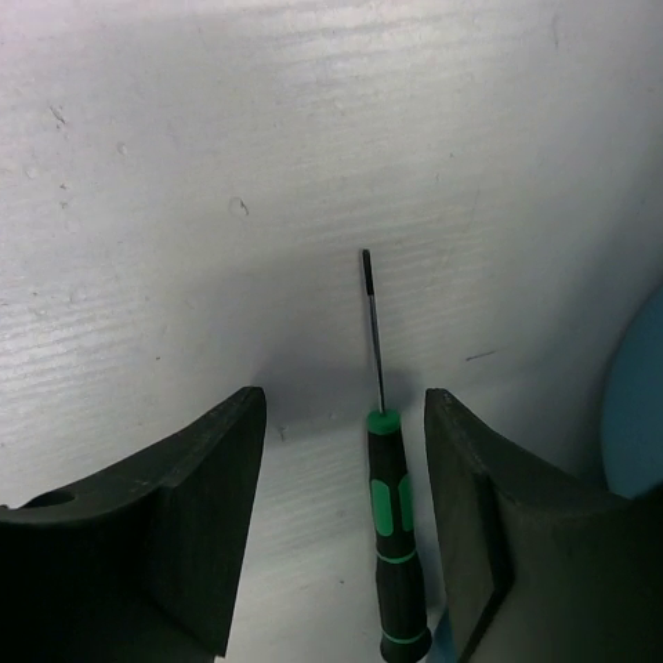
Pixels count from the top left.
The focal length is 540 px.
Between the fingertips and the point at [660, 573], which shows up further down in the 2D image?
the point at [660, 573]

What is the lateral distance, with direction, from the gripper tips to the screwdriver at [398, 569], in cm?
right by 1.7 cm

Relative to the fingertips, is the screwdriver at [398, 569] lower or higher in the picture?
lower

